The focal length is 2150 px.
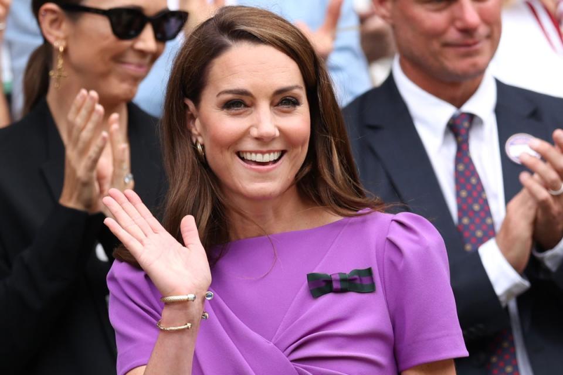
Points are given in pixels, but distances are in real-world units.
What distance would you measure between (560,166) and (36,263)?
1915 millimetres

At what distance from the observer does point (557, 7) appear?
9867 millimetres

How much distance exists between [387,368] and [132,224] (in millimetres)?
835

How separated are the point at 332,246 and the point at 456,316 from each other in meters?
0.49

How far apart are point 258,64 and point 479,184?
2.00 m

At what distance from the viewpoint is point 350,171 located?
6891 millimetres

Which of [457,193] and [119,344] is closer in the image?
[119,344]

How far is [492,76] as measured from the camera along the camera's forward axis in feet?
29.1

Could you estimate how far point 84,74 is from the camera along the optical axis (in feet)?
28.8

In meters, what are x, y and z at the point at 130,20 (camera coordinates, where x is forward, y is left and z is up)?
(8.62, 0.61, 0.67)

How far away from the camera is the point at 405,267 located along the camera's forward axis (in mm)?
6191

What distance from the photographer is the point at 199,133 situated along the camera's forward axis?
665 cm

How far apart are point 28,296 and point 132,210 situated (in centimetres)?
191

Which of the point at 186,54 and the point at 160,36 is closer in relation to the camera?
the point at 186,54

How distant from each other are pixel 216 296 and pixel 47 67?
3.05 metres

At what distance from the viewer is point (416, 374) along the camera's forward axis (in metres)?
6.11

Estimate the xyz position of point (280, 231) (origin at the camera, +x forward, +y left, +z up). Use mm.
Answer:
(6633, 3, -136)

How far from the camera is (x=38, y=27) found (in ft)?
29.8

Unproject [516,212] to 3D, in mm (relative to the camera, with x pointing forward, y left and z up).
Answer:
(7754, -846, -92)

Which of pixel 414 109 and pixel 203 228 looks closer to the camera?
pixel 203 228

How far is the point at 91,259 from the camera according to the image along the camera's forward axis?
27.2 feet
